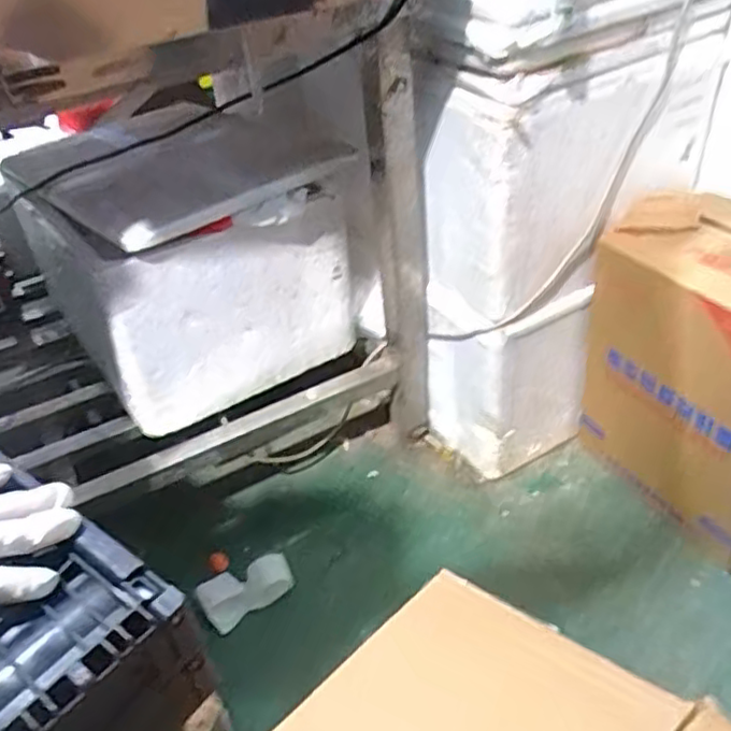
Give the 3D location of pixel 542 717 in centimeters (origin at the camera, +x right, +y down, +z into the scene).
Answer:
(13.7, 27.2, 54.4)

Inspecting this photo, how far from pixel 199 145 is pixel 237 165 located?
0.116 metres

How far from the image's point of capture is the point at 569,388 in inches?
46.40

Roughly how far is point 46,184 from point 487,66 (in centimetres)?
71.3

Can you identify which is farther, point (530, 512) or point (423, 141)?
point (530, 512)

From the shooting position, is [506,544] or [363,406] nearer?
[506,544]

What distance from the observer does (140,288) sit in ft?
3.079

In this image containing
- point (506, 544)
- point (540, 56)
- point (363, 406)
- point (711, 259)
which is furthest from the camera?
point (363, 406)

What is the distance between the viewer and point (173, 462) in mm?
1127

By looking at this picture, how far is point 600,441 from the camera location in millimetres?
1173

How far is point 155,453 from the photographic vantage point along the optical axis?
3.685 ft

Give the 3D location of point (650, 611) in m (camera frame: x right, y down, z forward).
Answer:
(0.411, 0.354, 1.019)

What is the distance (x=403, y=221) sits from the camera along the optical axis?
1.069 m

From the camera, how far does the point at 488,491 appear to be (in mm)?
1200

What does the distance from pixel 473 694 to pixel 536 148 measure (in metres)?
0.665

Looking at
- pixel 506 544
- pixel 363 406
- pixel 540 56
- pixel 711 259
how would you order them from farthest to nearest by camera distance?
pixel 363 406, pixel 506 544, pixel 711 259, pixel 540 56

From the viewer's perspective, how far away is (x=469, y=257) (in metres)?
1.033

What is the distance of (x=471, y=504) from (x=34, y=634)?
922 mm

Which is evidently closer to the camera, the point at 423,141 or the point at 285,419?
the point at 423,141

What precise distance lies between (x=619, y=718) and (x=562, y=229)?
2.053 feet

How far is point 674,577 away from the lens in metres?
1.047

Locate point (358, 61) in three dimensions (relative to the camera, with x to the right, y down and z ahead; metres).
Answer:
(-0.010, -0.424, 0.972)

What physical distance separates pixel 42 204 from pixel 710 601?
1.164 m
